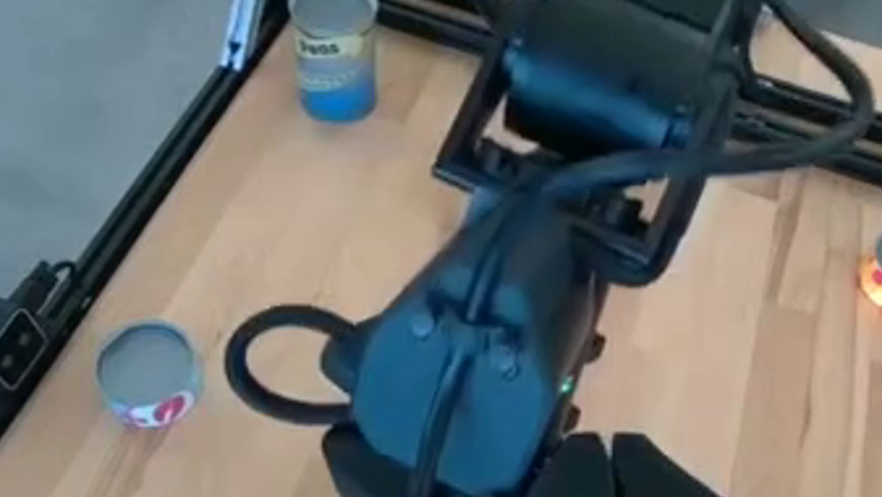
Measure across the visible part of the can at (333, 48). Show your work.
Real span ≈ 5.8 cm
Endpoints: (297, 48), (372, 48)
Span in pixels = 372 − 297 = 75 px
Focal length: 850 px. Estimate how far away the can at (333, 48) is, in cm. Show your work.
Depth = focal length × real span ÷ span in pixels = 850 × 5.8 ÷ 75 = 65.7 cm
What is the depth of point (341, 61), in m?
0.667
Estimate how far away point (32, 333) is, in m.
0.554
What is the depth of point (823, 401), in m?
0.652
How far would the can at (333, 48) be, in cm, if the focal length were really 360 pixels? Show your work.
Depth = focal length × real span ÷ span in pixels = 360 × 5.8 ÷ 75 = 27.8 cm
